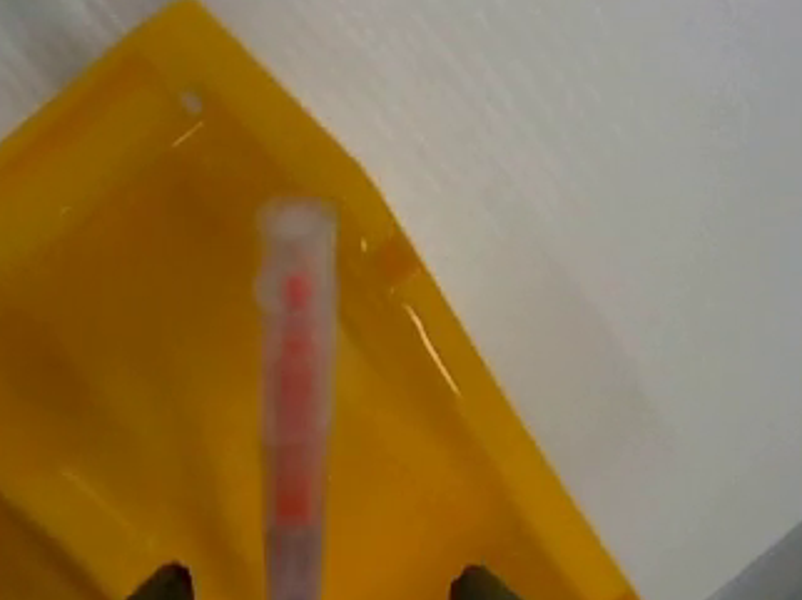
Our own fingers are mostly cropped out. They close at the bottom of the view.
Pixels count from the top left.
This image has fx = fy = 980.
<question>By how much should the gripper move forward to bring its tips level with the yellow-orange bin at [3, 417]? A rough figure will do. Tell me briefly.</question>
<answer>3 inches.</answer>
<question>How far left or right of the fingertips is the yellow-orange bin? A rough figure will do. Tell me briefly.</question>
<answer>About 3 inches to the left.</answer>
